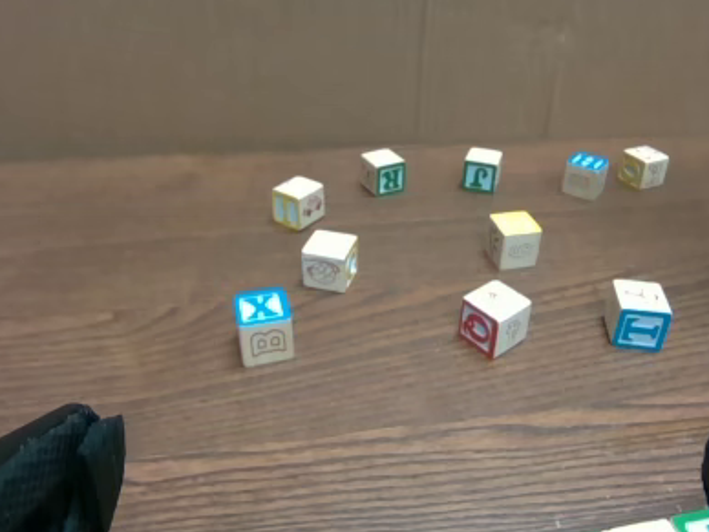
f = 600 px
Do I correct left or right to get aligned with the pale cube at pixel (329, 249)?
Left for the pale cube at pixel (329, 249).

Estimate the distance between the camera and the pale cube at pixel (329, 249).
I'd say 39.3 cm.

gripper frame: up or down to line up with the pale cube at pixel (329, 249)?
It's down in the gripper's frame.

